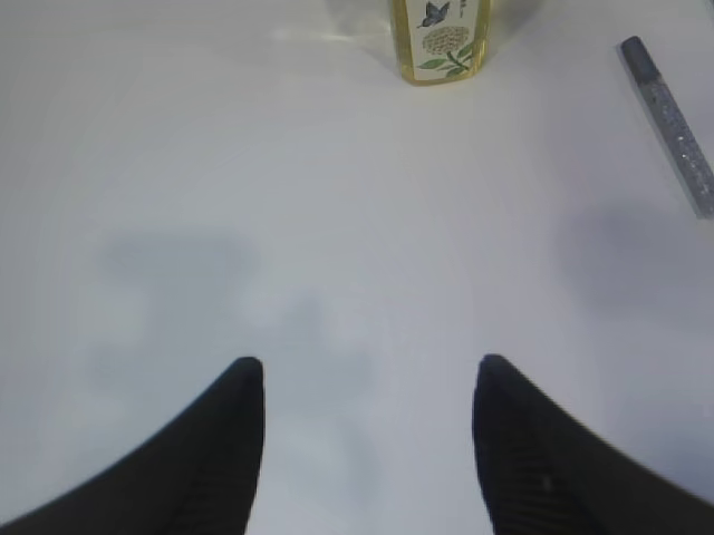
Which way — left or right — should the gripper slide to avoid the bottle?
left
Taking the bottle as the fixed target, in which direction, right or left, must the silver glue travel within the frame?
left
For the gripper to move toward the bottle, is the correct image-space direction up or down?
up
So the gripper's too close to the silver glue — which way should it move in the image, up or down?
down
